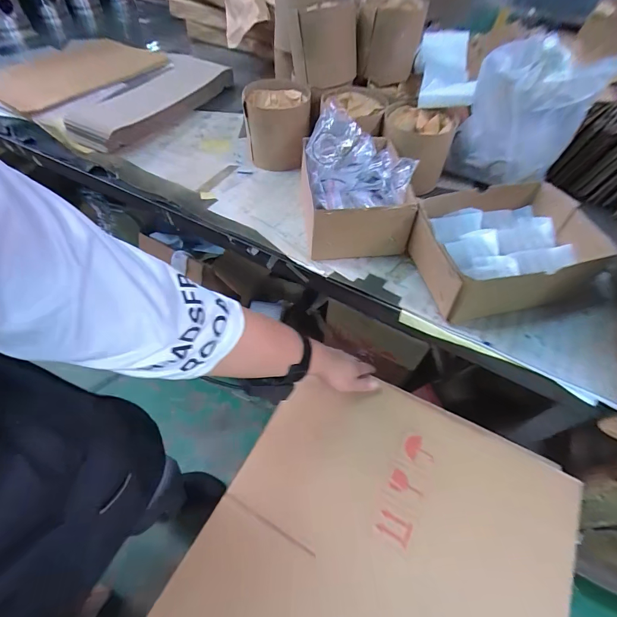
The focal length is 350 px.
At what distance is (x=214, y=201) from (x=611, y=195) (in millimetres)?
674

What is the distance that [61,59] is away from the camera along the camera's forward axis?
1076 millimetres

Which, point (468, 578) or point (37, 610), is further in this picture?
point (468, 578)

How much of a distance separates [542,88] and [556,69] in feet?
0.082

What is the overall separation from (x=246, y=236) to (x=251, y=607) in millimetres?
616

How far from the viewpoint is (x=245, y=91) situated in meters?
0.636

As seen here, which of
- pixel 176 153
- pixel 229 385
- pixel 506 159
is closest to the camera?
pixel 506 159

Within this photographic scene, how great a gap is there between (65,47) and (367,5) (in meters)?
1.017

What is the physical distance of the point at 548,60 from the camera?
488 millimetres

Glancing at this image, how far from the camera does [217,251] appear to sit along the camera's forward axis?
0.828m

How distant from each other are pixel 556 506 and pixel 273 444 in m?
0.399

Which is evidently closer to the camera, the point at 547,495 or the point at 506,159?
the point at 547,495

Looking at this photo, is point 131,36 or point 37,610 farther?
point 131,36

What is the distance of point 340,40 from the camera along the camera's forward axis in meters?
0.582

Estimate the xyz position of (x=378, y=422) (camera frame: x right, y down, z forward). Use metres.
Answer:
(0.109, 0.179, 0.539)

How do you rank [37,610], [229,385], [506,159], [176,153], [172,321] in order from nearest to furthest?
[172,321] → [37,610] → [506,159] → [176,153] → [229,385]

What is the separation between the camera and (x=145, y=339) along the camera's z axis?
0.795 ft

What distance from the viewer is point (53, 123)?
0.714 metres

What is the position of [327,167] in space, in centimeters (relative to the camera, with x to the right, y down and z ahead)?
(2.9, -21.8, 53.3)

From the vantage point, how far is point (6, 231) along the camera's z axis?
0.525ft

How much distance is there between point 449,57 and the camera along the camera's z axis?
27.26 inches

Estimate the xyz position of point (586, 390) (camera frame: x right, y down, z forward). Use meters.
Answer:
(0.327, 0.097, 0.406)

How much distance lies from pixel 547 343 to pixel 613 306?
0.105 metres
